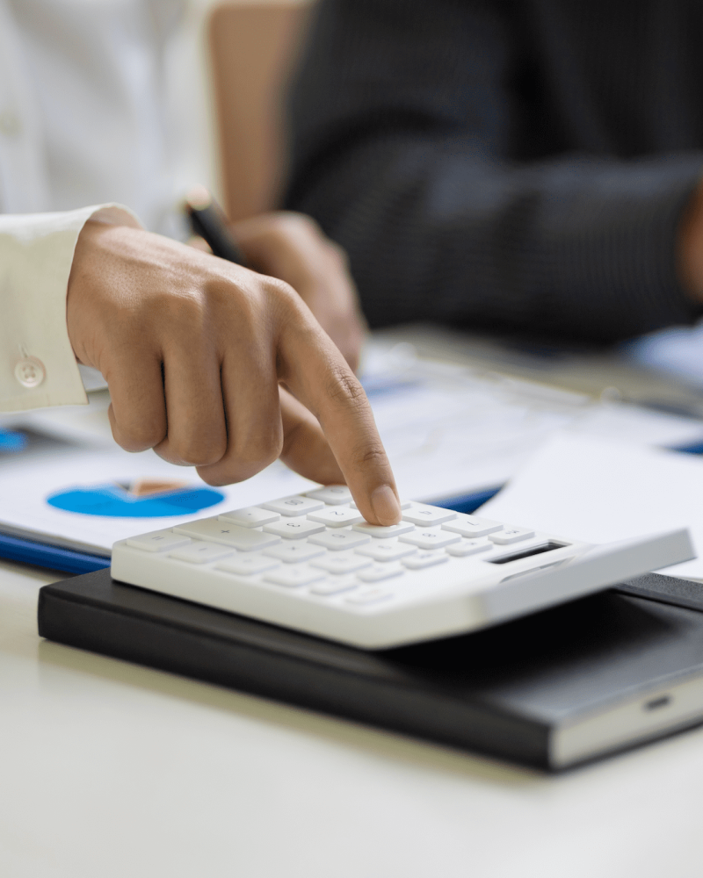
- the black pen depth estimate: 59.4 centimetres.
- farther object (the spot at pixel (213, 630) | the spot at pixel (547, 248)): The spot at pixel (547, 248).
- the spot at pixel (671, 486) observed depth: 45.7 centimetres.
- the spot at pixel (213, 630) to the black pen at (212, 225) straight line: 29.8 centimetres.
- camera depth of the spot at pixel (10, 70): 70.0 centimetres.
